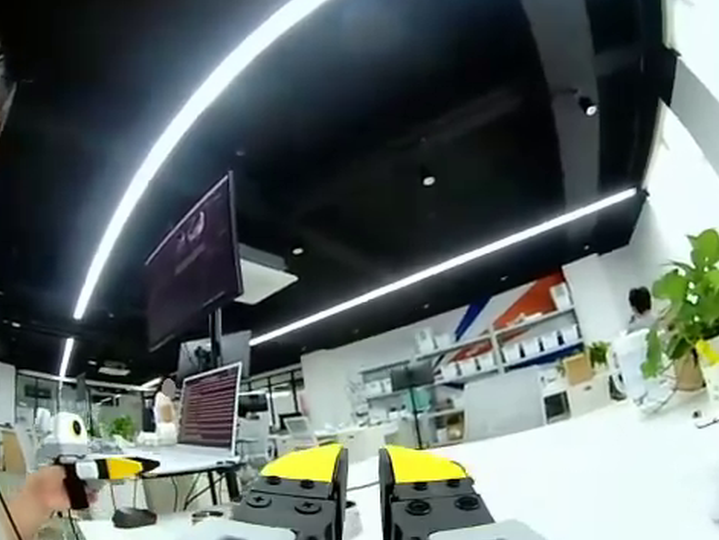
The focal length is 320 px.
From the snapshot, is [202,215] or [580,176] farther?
[580,176]

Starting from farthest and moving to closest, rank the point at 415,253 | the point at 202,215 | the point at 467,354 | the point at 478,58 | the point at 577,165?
the point at 467,354 > the point at 415,253 > the point at 577,165 > the point at 478,58 > the point at 202,215

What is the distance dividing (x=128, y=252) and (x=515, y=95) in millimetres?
4062

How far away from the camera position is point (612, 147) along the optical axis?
2464 millimetres

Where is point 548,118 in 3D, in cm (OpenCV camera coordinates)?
(165.6, -139.7, 226.3)

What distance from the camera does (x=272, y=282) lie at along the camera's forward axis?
3670 mm

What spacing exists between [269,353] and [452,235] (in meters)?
4.010

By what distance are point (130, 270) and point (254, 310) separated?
2084mm

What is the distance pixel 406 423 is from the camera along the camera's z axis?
4122 mm

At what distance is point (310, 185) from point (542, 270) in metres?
4.355

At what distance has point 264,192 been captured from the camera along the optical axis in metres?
2.775

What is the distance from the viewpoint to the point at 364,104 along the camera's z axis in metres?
2.140

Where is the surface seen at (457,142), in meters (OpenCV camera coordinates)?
(0.836, -1.123, 2.548)

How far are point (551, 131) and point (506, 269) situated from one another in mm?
2802

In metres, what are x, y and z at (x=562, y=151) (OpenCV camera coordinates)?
(1.992, -1.228, 2.573)

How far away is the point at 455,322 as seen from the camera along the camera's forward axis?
5.654m

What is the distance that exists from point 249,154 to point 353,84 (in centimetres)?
98.5

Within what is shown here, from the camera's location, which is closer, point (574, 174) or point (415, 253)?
point (574, 174)

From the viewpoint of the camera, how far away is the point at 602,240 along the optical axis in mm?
4310

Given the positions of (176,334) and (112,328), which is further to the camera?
(112,328)

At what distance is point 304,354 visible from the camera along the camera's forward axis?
585.5cm

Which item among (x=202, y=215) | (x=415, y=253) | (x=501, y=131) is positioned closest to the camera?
(x=202, y=215)

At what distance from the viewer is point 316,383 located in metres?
5.482
